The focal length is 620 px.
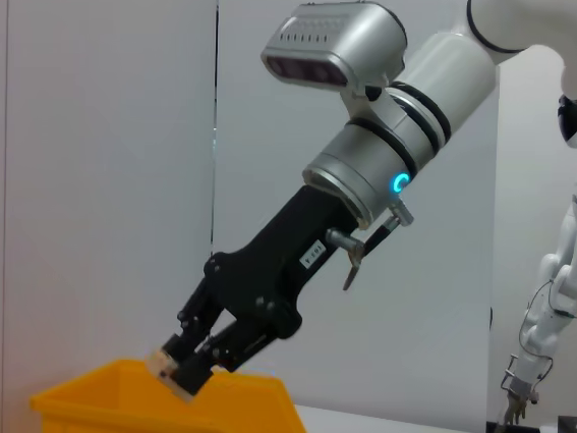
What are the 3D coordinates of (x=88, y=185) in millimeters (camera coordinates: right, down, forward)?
(-217, -33, 667)

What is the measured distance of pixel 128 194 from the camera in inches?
29.02

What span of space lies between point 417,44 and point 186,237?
412 mm

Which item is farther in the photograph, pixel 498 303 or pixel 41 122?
pixel 498 303

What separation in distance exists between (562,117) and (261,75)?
1439 mm

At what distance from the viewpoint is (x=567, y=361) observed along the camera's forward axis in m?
2.52

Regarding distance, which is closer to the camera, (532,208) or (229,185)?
(229,185)

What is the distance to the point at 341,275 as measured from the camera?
0.88m

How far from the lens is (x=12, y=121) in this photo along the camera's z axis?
0.57m

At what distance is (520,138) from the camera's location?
2.46 m

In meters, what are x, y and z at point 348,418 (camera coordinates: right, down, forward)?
(0.082, 0.276, 0.855)

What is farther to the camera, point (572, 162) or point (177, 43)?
point (572, 162)

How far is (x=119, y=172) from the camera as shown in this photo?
2.355 ft

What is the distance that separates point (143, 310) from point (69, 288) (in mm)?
146

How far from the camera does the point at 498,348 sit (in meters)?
2.52

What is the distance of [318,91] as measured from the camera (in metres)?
0.88

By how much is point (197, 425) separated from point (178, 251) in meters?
0.40
